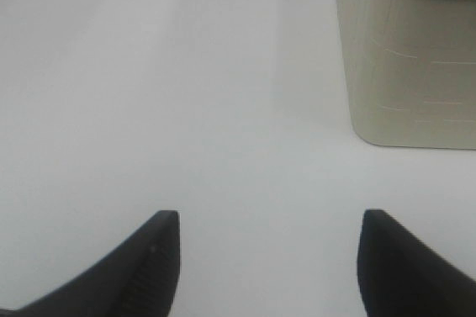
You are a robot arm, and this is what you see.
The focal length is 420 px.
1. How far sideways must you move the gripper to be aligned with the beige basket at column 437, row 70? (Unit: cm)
15.1 centimetres right
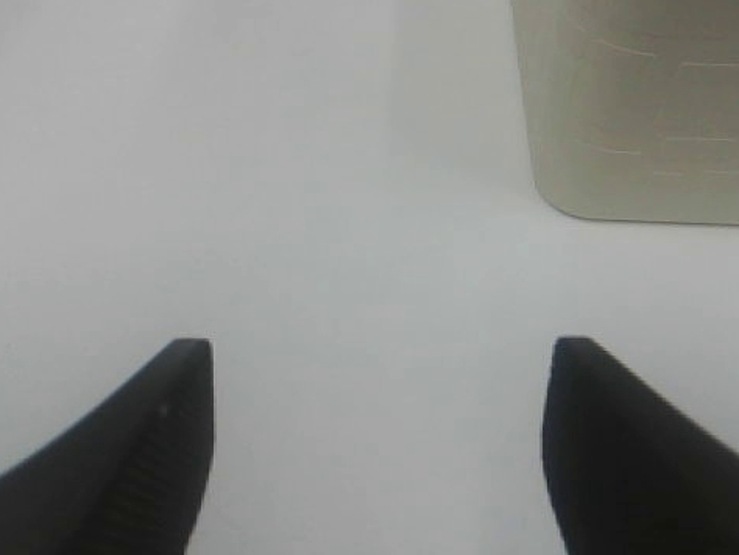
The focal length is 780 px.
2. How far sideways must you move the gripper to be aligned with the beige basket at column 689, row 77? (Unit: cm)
14.9 centimetres right
